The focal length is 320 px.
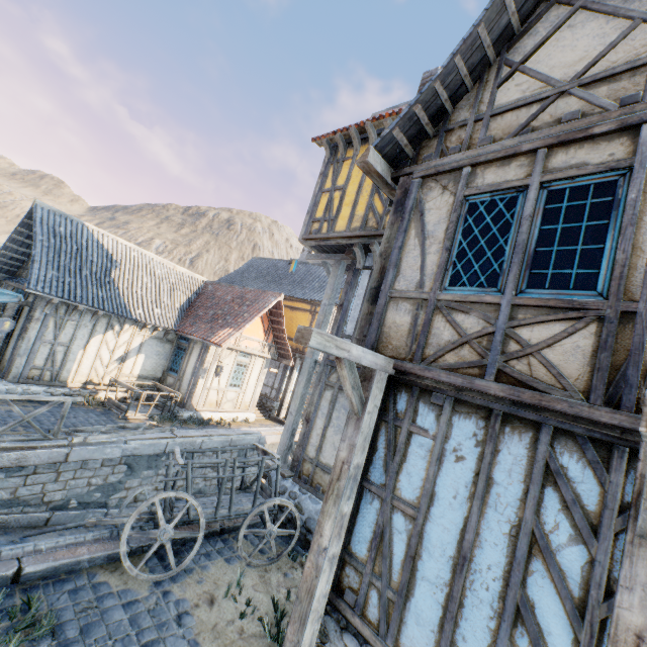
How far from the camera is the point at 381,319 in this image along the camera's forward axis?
4.57 metres

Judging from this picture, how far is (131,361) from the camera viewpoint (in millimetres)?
13406

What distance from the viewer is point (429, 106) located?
4.73 m

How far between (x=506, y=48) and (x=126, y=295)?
13820 mm

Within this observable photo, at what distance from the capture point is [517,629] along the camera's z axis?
2842mm

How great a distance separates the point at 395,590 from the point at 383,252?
4.30 meters

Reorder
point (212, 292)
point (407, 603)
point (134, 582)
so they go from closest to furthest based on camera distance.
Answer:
point (407, 603) → point (134, 582) → point (212, 292)

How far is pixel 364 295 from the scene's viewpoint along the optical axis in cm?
786

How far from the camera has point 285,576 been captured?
5793 mm

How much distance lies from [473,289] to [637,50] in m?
2.92

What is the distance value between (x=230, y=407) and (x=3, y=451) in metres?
8.75

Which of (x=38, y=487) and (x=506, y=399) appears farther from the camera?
(x=38, y=487)

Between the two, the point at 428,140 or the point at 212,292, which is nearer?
the point at 428,140

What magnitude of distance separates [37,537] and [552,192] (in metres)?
11.7

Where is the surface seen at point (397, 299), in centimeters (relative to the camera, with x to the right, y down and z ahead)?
(104, -33, 452)

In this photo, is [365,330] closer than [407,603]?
No

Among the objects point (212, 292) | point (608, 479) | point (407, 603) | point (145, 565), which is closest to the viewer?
point (608, 479)

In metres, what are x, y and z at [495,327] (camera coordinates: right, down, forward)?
(1.86, 0.04, 3.49)

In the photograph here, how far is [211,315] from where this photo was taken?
14875 mm

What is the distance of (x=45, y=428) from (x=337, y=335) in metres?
8.32

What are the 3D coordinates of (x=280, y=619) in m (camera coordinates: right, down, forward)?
(-0.59, 4.09, 4.47)

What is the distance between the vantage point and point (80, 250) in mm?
12203

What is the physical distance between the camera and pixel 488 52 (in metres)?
4.46
